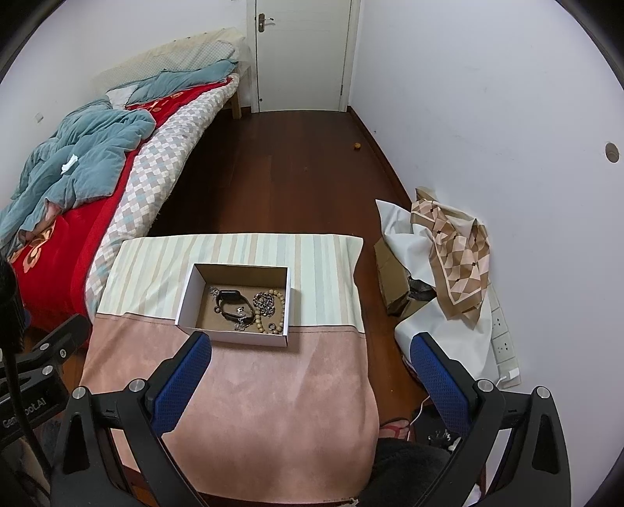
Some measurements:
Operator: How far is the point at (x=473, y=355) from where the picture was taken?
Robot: The distance between the lens and the point at (x=473, y=355) is 60.8 cm.
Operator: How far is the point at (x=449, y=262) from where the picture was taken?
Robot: The distance between the lens and the point at (x=449, y=262) is 73.2 cm.
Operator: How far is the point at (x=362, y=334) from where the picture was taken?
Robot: The distance between the lens and the point at (x=362, y=334) is 45.8 cm.
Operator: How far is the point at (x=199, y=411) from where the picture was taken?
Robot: The distance between the lens and the point at (x=199, y=411) is 31.6 cm.
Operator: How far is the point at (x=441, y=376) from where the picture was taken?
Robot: The distance between the lens and the point at (x=441, y=376) is 7.8 cm.
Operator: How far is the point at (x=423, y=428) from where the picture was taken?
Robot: The distance between the lens and the point at (x=423, y=428) is 63.0 cm.
